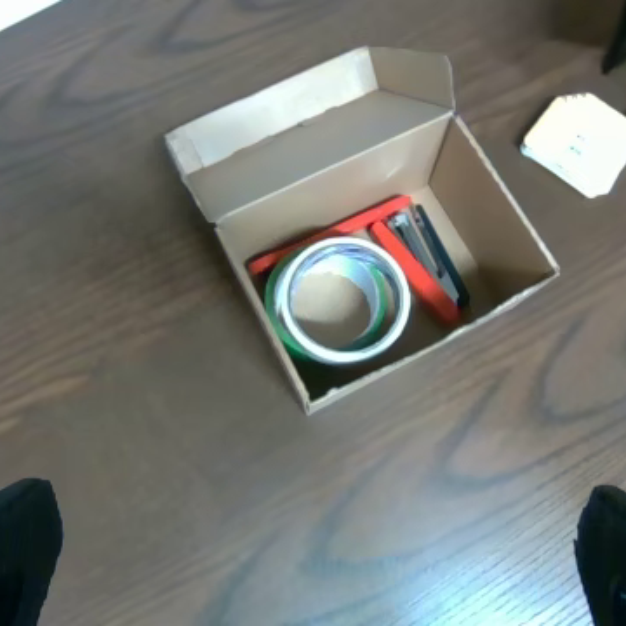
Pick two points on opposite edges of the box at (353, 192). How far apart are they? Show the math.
Real size ≈ 26.5 cm
Endpoints: (292, 77), (436, 347)
Size in pixels = √((436 - 292)² + (347 - 77)²) = 306 px
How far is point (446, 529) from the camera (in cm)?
42.7
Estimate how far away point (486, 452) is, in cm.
44.1
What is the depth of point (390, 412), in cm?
45.0
